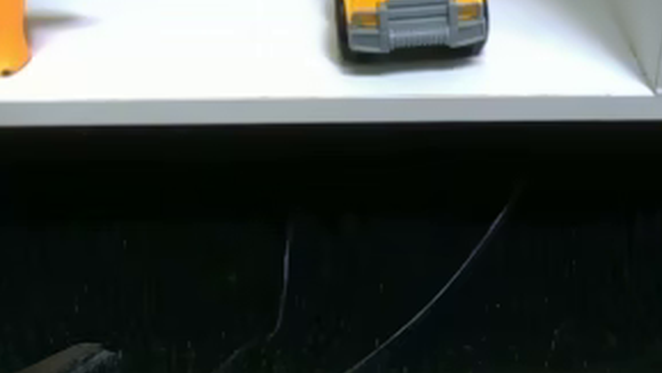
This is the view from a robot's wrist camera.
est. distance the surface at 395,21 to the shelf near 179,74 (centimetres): 9.7
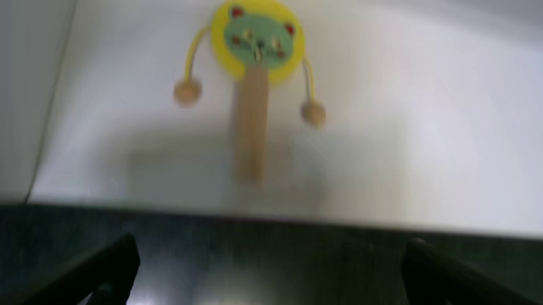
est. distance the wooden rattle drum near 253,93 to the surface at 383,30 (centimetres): 10.1
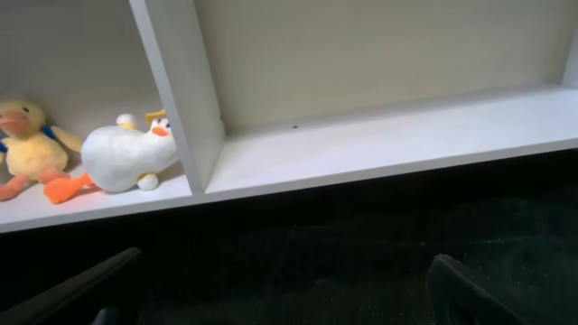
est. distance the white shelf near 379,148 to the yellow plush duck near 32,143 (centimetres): 45.3
